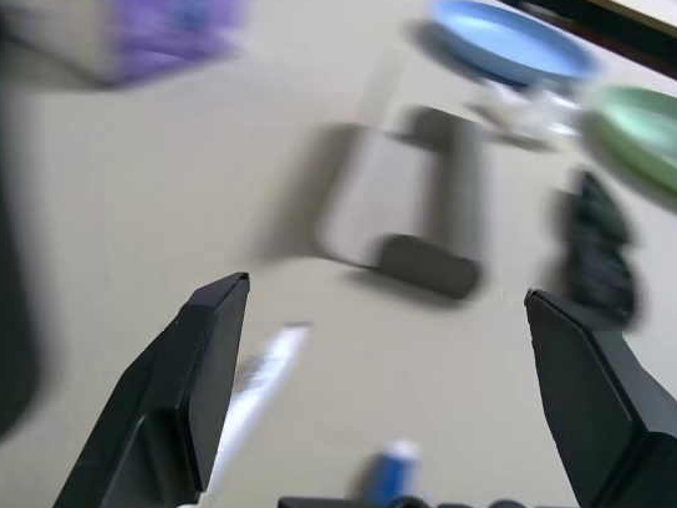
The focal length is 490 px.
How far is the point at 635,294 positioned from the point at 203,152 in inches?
10.60

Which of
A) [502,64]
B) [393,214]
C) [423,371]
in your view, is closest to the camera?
[423,371]

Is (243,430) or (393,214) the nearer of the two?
(243,430)

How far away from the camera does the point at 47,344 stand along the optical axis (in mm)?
188

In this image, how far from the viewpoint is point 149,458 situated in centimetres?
7.6

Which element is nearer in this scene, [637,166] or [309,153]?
[309,153]

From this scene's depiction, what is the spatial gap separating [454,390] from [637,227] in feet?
0.754

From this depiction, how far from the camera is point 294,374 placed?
203 mm

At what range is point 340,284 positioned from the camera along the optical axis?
0.246 m

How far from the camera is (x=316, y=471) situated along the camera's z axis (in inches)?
6.96

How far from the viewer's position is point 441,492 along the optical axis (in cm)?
18.1

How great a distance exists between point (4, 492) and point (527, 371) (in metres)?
0.215

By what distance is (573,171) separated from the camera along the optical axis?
0.391 metres

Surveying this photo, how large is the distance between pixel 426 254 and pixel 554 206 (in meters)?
0.160

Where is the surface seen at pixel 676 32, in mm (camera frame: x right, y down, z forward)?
(763, -499, 1104)

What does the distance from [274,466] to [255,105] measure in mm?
255

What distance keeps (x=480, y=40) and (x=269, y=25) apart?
241 mm

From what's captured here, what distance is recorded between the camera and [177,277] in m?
0.226

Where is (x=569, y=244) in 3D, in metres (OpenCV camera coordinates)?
(0.147, -0.006, 0.308)

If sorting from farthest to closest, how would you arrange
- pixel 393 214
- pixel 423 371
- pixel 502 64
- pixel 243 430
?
1. pixel 502 64
2. pixel 393 214
3. pixel 423 371
4. pixel 243 430

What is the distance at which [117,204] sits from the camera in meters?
0.250

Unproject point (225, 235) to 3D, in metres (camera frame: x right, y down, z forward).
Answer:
(-0.058, -0.009, 0.252)

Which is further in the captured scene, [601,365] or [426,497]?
[426,497]
